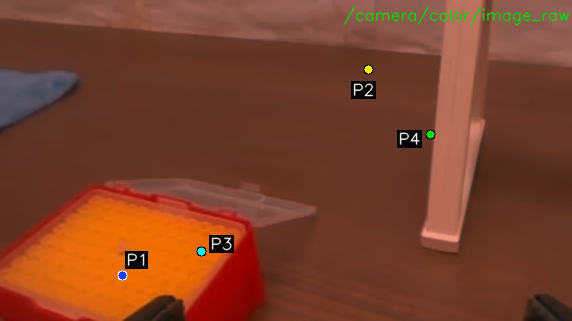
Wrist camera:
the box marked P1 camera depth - 27 cm
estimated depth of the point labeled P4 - 45 cm
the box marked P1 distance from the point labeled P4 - 30 cm
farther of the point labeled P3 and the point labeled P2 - the point labeled P2
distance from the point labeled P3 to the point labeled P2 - 37 cm
